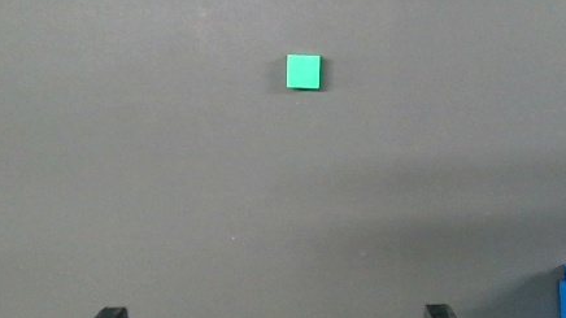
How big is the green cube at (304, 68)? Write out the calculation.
Real size ~ 3.9 cm
Endpoints: (304, 53), (304, 90)
Size in pixels = 90 - 53 = 37 px
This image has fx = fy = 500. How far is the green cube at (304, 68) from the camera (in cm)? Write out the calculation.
Depth = focal length * real size / size in pixels = 500 * 3.9 / 37 = 52.7 cm
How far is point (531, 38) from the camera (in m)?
0.56
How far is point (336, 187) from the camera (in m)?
0.60
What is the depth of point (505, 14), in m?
0.56
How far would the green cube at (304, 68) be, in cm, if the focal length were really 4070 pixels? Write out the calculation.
Depth = focal length * real size / size in pixels = 4070 * 3.9 / 37 = 429.0 cm
